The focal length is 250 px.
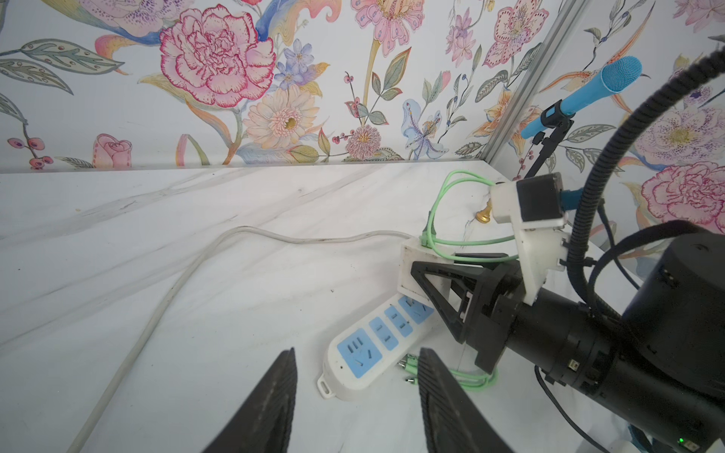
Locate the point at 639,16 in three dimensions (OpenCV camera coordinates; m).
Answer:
(0.585, -0.400, 0.529)

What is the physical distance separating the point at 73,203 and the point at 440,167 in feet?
2.203

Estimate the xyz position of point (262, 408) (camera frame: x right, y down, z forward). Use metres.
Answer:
(-0.025, 0.046, 0.066)

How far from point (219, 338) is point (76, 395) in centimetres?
9.8

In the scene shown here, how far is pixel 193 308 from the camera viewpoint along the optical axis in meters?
0.261

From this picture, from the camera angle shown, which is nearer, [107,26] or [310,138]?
[107,26]

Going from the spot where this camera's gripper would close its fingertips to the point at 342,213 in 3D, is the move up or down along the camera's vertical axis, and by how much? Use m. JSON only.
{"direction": "up", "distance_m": 0.062}

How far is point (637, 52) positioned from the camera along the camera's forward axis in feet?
1.765

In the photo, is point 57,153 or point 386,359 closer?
point 386,359

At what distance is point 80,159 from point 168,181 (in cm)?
13.4

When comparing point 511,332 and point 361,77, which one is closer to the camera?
point 511,332

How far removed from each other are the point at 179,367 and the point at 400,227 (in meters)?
0.334

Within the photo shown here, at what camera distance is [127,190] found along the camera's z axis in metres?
0.348

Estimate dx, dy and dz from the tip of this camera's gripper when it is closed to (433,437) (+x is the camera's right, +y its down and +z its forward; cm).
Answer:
(2.4, 1.4, -1.4)

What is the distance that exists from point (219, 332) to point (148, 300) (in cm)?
8.0

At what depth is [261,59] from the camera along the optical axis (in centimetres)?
40.5

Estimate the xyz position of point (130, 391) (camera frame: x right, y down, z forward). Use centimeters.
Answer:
(-18.3, 12.9, 20.4)

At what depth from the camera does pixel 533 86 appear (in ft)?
2.311

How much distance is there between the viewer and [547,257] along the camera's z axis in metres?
0.192

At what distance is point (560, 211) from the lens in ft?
0.581

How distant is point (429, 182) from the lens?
1.934ft

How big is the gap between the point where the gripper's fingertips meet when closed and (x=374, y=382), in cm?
18.8

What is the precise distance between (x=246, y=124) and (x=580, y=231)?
18.72 inches

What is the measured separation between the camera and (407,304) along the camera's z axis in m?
0.295

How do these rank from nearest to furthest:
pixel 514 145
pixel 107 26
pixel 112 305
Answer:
pixel 112 305 → pixel 107 26 → pixel 514 145

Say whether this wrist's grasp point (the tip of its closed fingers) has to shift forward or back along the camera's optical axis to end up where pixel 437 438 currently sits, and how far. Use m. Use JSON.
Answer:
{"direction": "back", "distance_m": 0.017}

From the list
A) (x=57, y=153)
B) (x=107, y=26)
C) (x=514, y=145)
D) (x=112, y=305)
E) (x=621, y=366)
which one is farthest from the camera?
(x=514, y=145)
